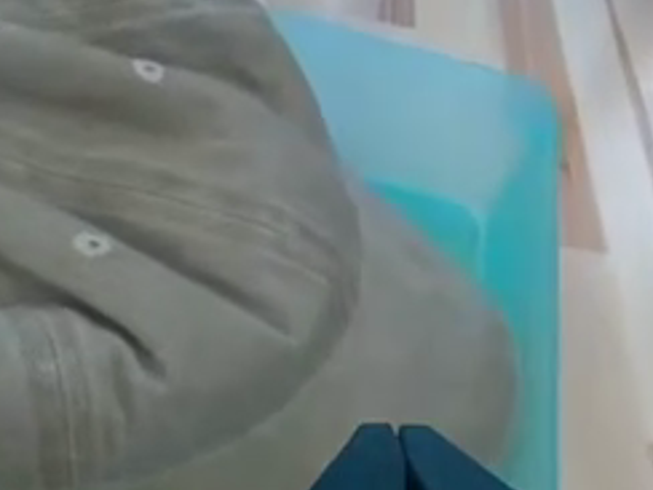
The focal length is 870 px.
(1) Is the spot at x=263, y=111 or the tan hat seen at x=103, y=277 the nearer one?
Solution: I'd say the tan hat seen at x=103, y=277.
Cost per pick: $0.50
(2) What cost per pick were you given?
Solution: $0.50
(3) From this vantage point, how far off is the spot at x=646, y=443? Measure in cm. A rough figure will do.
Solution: Close to 34 cm.
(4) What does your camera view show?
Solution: It shows a greyish-tan cap resting in a see-through turquoise bin on a wooden surface, with dark gripper tips at the bottom.
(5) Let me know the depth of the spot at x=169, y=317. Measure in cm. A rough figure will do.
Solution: Estimated at 20 cm.
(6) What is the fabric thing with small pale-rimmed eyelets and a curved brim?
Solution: A cap
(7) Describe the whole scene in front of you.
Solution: An olive-tan cloth cap with stitched eyelets lies in a translucent turquoise plastic container. The container sits on a surface of light and darker wood strips, and the dark tips of a gripper show at the bottom edge.
